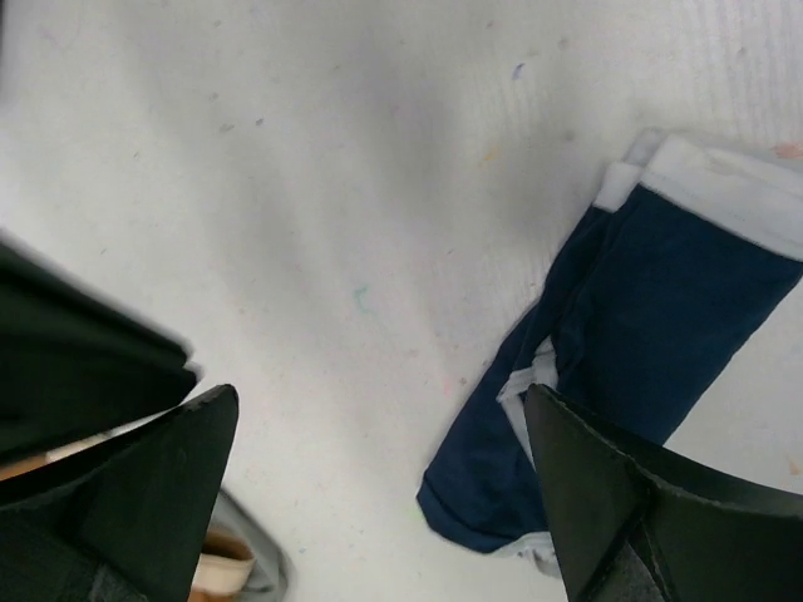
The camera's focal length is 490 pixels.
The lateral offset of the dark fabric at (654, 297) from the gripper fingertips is 10.2 cm to the right.
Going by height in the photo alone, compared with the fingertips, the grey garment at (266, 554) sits lower.
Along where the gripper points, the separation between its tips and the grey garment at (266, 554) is 1.9 cm.
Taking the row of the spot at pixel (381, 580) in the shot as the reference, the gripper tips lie above it.
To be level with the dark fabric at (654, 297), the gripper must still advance 4.5 cm.
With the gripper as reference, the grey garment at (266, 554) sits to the left.
